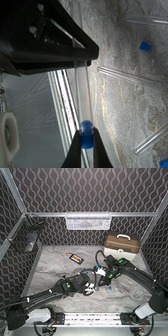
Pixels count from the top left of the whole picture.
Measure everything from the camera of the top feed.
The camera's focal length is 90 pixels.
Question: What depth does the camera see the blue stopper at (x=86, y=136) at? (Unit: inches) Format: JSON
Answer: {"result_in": 3.4}

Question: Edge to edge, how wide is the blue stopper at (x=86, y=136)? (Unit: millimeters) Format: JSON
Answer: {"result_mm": 12}

